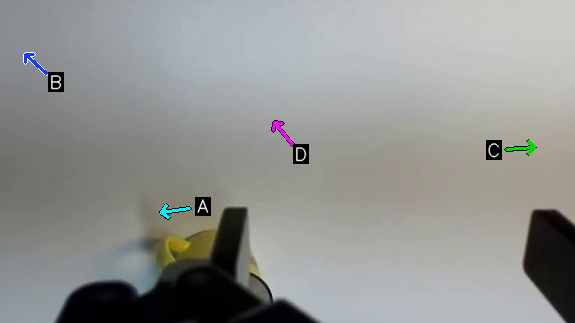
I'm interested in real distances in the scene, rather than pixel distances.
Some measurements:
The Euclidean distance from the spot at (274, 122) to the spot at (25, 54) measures 23 centimeters.
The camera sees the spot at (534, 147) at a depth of 62 centimeters.
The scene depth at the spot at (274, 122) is 52 centimeters.
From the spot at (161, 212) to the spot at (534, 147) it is 44 centimeters.
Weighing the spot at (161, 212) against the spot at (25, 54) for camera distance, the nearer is the spot at (25, 54).
